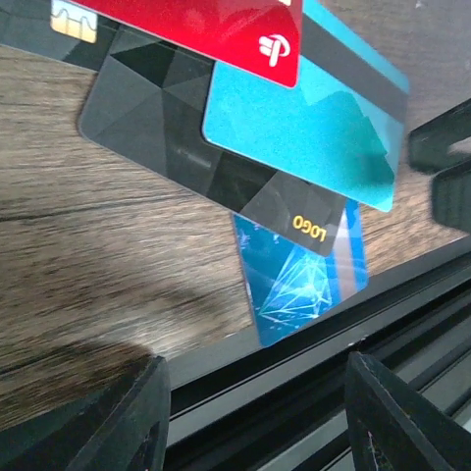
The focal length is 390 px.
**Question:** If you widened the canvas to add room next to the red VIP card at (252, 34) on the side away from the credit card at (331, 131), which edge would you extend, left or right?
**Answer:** left

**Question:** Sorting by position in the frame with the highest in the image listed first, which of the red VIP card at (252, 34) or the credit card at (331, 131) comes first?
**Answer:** the red VIP card

